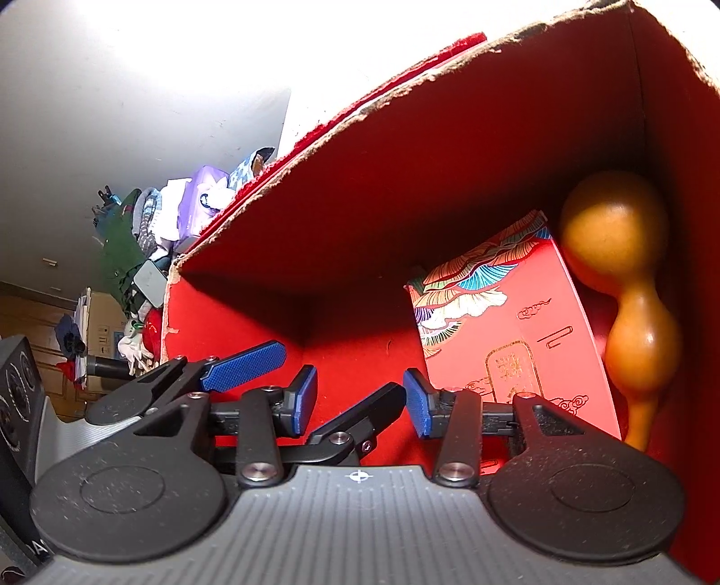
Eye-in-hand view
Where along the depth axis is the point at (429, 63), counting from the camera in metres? 0.089 metres
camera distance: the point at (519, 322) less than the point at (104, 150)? Yes
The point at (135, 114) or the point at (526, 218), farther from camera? The point at (135, 114)
